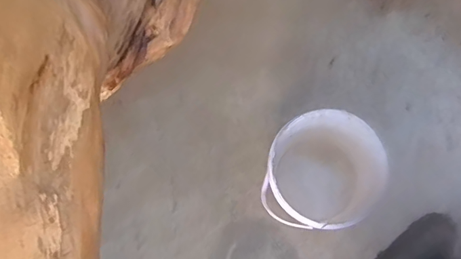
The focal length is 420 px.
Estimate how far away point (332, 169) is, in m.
0.551
